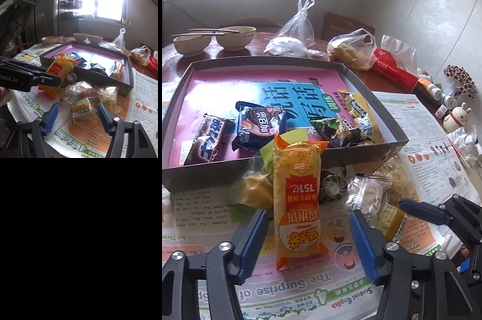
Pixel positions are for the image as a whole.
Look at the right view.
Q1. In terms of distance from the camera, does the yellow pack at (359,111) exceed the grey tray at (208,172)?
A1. yes

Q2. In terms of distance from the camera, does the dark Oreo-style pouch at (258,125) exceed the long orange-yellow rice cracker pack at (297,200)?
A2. yes

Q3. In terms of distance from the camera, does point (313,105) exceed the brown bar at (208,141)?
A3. yes

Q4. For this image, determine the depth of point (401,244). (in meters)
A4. 0.168

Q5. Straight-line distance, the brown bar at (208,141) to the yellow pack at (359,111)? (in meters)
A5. 0.194

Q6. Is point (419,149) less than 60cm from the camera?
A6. yes

